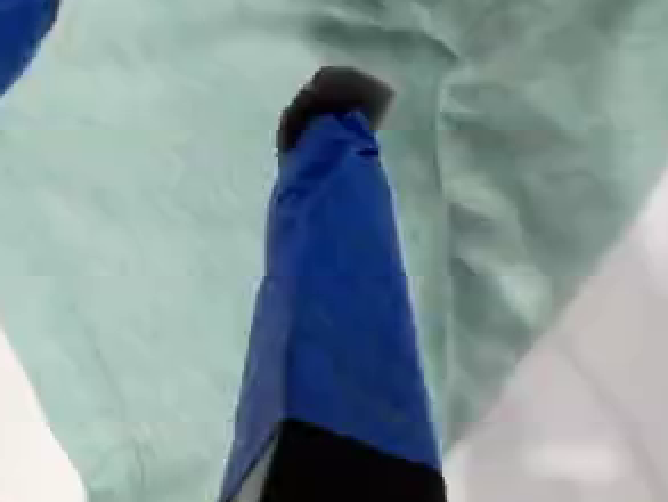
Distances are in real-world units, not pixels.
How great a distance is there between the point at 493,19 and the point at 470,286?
72 millimetres

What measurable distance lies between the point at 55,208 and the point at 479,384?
0.470 ft

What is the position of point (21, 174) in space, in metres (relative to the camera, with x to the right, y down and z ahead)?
(-0.099, -0.024, 0.351)

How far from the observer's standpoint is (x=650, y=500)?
0.983ft

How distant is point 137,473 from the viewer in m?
0.37

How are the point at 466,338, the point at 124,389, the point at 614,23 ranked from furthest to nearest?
the point at 124,389
the point at 466,338
the point at 614,23

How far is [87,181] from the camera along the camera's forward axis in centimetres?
34.0

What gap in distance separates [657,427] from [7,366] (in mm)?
213

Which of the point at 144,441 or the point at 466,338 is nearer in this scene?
the point at 466,338

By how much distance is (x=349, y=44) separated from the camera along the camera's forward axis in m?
0.28

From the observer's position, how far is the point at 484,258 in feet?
0.95

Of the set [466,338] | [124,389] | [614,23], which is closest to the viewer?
[614,23]

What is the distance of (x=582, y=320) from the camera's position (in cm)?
29.2

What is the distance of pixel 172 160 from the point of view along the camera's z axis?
1.062 feet

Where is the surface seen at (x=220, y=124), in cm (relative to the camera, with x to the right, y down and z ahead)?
(-3.2, -3.6, 31.1)

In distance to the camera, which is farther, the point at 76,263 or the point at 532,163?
the point at 76,263

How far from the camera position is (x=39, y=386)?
0.38 m

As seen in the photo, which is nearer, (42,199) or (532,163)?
(532,163)

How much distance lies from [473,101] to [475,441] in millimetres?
99

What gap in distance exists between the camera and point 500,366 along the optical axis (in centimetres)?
30.4

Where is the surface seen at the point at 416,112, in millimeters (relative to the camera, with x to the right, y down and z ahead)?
(21, -35, 279)

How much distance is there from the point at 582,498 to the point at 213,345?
115mm

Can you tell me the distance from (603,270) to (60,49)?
16.7 cm
